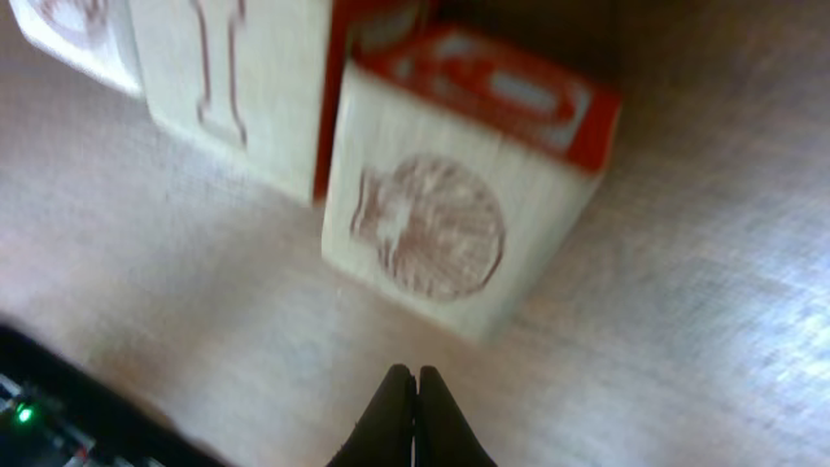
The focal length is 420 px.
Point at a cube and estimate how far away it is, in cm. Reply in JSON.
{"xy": [474, 138], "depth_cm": 4.4}
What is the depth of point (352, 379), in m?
0.14
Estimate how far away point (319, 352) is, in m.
0.14
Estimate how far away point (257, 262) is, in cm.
13.0
